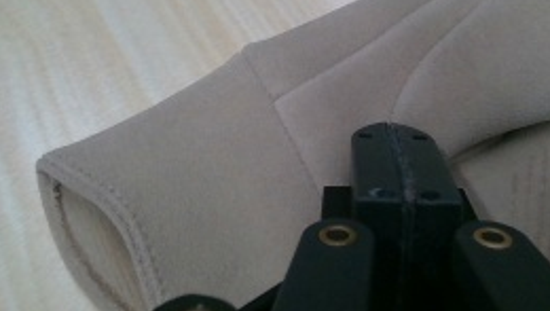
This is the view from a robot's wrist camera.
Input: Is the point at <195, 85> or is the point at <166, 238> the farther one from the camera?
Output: The point at <195, 85>.
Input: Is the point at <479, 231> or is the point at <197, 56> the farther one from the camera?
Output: The point at <197, 56>.
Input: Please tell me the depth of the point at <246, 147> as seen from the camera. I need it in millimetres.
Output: 104 millimeters.
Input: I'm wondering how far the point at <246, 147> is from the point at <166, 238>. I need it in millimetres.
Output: 25 millimeters.
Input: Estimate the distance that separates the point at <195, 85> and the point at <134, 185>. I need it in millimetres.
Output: 31 millimeters.
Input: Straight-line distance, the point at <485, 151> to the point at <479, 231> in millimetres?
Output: 39 millimeters.
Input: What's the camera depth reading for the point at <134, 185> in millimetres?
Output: 99 millimeters.
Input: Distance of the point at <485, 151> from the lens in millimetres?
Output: 100 millimeters.
